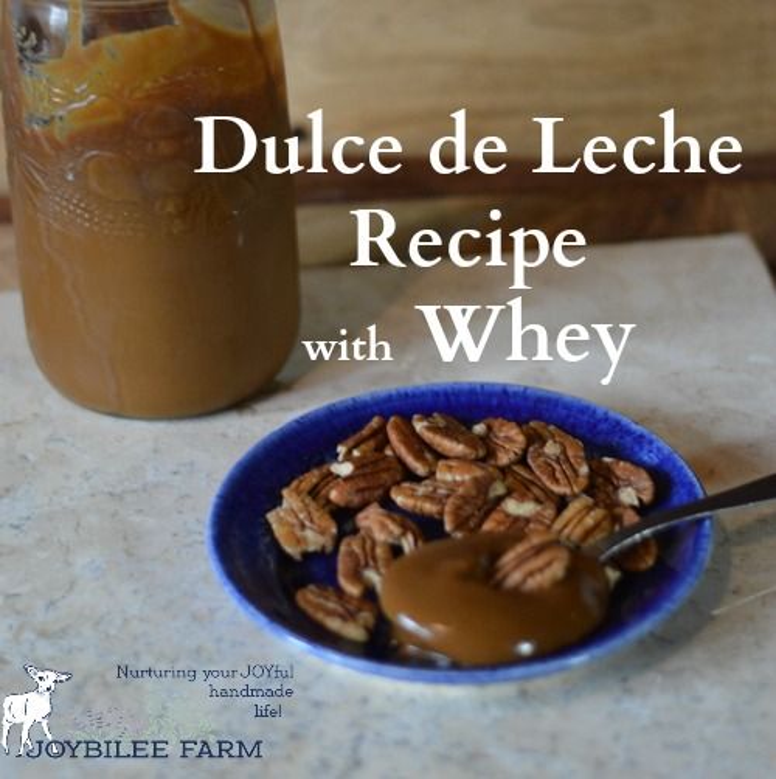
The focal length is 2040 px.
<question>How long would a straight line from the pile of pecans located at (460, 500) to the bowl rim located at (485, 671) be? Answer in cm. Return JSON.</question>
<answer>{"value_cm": 9}</answer>
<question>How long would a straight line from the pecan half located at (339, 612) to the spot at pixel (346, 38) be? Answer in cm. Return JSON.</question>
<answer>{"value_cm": 30}</answer>
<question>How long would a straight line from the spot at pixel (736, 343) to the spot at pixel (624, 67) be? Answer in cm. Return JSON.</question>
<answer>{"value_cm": 15}</answer>
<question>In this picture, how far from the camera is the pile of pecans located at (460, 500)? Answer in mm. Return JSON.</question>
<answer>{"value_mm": 617}</answer>
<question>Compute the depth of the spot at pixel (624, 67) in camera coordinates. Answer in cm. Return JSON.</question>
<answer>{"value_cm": 82}</answer>
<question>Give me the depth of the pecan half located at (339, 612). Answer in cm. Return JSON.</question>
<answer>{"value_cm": 58}</answer>
